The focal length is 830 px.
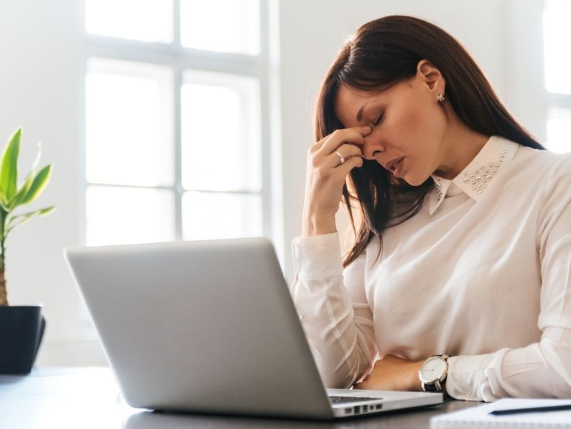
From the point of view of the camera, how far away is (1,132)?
3647mm

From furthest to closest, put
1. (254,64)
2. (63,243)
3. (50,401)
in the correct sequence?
1. (254,64)
2. (63,243)
3. (50,401)

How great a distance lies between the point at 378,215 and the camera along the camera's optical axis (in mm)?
1728

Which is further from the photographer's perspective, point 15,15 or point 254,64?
point 254,64

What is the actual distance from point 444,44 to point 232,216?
289 centimetres

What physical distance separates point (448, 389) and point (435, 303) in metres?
0.22

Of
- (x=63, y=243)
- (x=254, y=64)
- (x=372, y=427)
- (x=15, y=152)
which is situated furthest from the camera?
(x=254, y=64)

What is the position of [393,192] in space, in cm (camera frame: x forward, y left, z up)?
(176, -23, 5)

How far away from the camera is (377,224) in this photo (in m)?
1.72

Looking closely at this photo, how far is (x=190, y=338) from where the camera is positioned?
99 centimetres

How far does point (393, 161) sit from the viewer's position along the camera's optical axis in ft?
5.33

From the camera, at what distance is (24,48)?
12.3 ft

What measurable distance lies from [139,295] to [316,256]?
0.56 metres

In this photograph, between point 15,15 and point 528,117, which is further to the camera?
point 528,117

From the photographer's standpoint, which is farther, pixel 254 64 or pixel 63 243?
pixel 254 64

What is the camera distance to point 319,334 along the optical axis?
61.3 inches

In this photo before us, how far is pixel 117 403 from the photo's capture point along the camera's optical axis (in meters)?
1.24

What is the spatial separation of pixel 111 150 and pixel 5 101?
60cm

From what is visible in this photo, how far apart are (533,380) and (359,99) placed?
63 cm

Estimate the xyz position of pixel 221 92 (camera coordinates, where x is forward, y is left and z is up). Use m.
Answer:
(4.41, 0.34, 0.64)

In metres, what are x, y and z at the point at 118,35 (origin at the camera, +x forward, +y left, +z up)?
(4.16, 0.83, 0.90)

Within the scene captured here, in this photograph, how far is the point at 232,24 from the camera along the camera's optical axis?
4.45 meters

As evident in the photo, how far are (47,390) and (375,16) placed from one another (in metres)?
3.59
